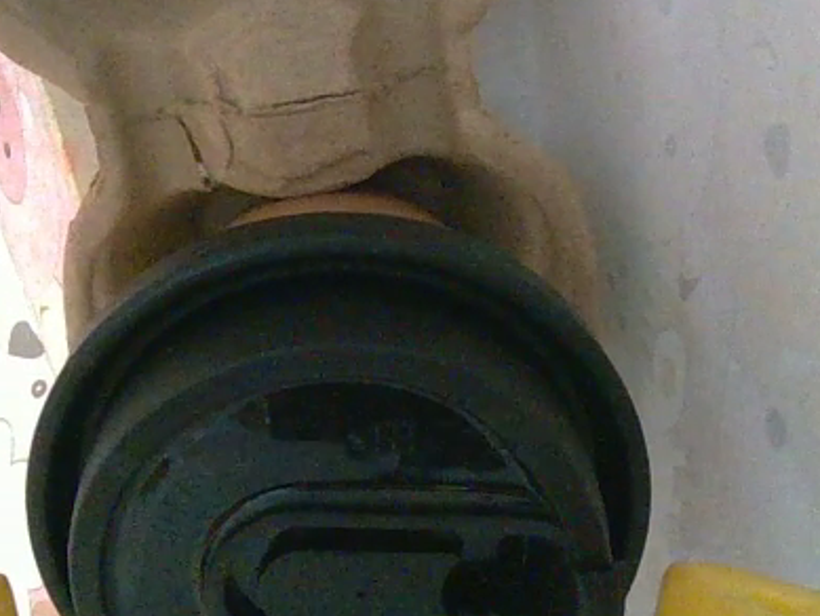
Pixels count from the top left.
Can you tell me whether the gripper should move up or down in the image to get away from the pulp tray @ [283, 47]? down
Which direction in the image, down or up, should the pulp tray @ [283, 47] be moved toward the takeout coffee @ [338, 498]? down
